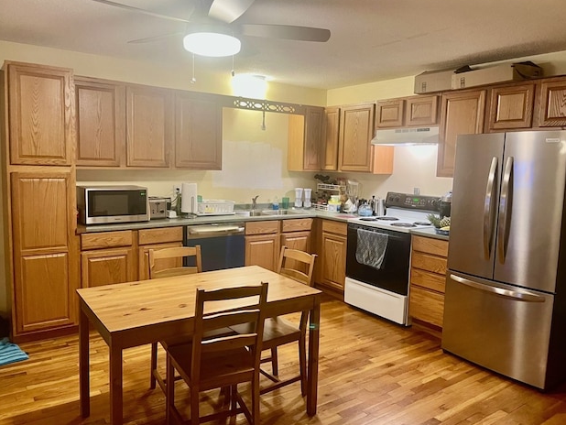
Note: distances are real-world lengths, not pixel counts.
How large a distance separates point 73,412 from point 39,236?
1.45 metres

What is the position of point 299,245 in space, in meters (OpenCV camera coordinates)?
(0.19, 0.36, 4.82)

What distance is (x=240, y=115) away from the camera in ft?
16.2

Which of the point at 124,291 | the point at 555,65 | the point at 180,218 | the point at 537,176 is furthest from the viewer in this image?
the point at 180,218

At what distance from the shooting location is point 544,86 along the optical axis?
3230mm

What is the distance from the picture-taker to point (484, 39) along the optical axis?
3.13 metres

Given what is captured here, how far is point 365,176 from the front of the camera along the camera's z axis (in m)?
5.17

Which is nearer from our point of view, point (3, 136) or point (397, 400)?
point (397, 400)

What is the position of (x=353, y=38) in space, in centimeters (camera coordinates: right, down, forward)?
(52, -126, 318)

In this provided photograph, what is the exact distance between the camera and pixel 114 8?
106 inches

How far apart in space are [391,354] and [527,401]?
958 millimetres

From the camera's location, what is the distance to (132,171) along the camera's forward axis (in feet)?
14.0

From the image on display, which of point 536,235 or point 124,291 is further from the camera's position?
point 536,235

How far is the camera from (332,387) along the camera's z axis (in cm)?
291

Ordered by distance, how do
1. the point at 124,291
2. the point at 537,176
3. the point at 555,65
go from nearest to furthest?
the point at 124,291 < the point at 537,176 < the point at 555,65

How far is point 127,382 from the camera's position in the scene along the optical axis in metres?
2.89

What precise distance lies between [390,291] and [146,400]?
2.31 m

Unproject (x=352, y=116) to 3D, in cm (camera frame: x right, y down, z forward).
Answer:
(78, -108, 491)

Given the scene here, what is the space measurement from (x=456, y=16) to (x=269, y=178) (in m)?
2.98

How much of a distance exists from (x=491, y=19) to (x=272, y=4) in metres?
1.35

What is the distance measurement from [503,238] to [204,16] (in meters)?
2.37

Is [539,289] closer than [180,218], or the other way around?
[539,289]

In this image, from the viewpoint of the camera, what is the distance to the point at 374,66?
13.4 ft
